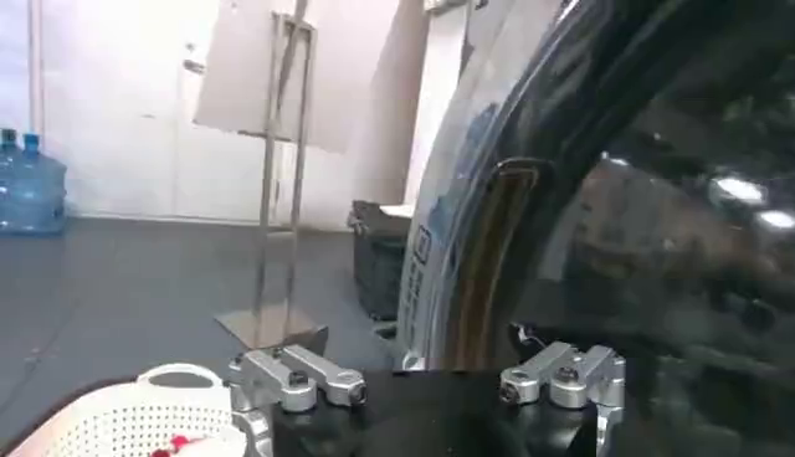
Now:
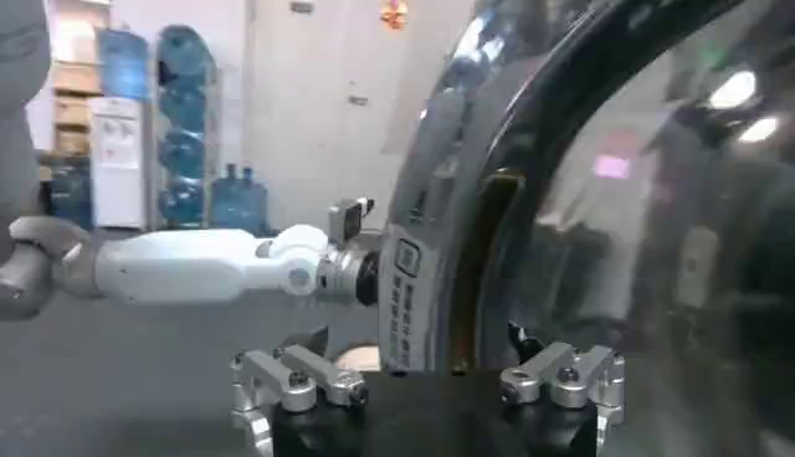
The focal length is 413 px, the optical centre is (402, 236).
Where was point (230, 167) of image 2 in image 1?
[8, 133]
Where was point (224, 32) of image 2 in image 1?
out of view
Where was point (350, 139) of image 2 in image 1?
[186, 113]
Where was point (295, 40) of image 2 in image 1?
out of view
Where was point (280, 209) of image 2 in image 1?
[86, 192]
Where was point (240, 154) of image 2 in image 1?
[23, 118]
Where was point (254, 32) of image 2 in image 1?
out of view
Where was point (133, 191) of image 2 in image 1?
out of view
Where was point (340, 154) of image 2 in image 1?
[173, 130]
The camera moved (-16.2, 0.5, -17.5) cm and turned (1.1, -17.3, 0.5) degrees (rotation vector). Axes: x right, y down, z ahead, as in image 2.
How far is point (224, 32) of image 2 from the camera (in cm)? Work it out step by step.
In image 1: out of view, so can't triangulate
Depth by eye: about 275.5 cm
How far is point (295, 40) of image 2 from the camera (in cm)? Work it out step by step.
In image 1: out of view, so can't triangulate
Depth by eye: about 287.7 cm
